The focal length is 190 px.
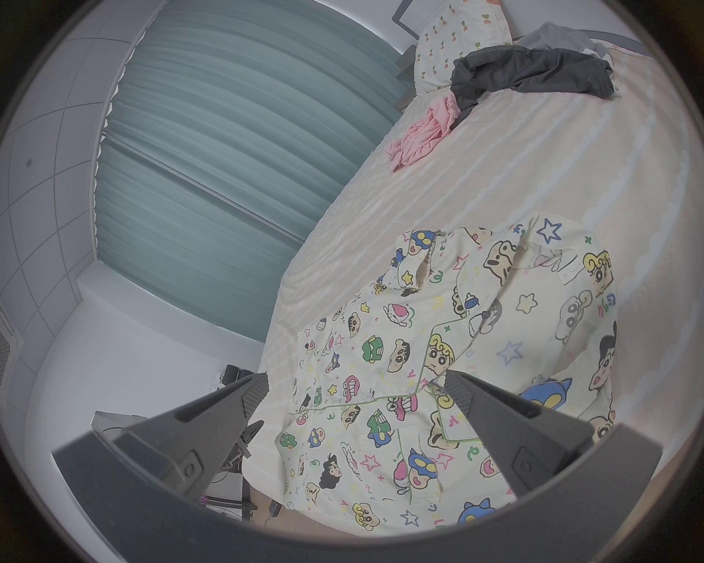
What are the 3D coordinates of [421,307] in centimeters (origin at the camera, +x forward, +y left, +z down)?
(25.6, -9.8, 3.6)

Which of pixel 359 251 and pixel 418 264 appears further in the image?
pixel 359 251

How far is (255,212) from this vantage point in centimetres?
140.5

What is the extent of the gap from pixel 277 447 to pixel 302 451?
116 mm

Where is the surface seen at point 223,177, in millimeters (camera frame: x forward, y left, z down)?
(1191, 1003, -814)

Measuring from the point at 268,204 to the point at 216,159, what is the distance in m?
0.56

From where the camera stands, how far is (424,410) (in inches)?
7.07

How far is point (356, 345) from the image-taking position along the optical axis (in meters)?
0.34

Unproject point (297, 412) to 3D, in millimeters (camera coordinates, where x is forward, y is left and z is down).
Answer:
(403, 134, 323)

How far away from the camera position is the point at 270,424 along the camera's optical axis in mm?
516

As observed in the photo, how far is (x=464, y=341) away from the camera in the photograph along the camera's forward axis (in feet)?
0.61

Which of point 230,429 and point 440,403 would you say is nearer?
point 230,429

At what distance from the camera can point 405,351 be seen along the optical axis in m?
0.25

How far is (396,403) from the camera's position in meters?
0.22

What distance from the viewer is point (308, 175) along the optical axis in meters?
1.30

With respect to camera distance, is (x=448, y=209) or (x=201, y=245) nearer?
(x=448, y=209)

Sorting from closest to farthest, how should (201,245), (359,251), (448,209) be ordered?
(448,209) < (359,251) < (201,245)

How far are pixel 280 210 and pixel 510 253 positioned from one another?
5.163 feet

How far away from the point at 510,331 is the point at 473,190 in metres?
0.24

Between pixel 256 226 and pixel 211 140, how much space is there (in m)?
0.79

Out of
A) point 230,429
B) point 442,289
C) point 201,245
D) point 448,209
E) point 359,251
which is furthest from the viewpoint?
point 201,245

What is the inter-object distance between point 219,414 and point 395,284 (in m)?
0.29

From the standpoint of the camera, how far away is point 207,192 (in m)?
1.22
